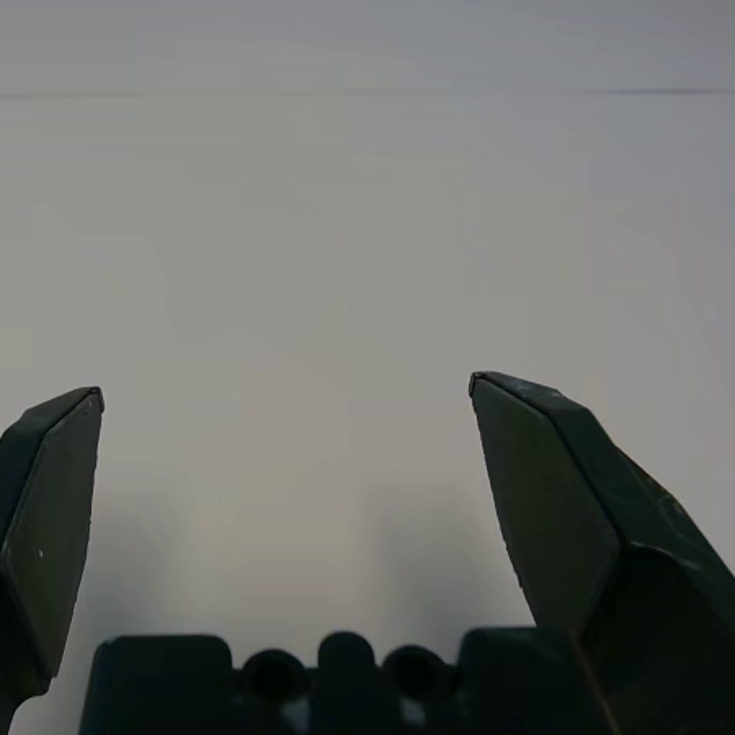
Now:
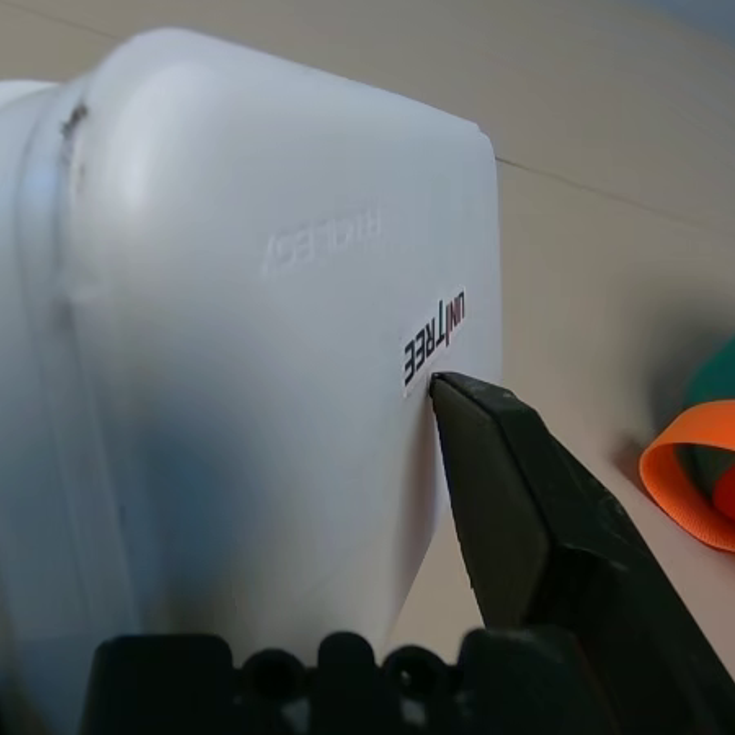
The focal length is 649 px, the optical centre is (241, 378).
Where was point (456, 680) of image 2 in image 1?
on the gripper
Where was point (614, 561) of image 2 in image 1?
on the gripper
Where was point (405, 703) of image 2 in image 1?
on the gripper
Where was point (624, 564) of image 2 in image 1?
on the gripper
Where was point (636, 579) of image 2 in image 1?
on the gripper
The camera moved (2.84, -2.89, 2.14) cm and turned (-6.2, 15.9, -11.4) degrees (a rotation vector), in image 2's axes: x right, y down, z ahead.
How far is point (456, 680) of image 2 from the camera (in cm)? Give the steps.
Match in image 1: it moves with the camera, so can't triangulate
Depth by eye: about 6.2 cm
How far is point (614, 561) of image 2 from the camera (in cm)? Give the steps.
Match in image 1: it moves with the camera, so can't triangulate
Depth by eye: about 7.3 cm
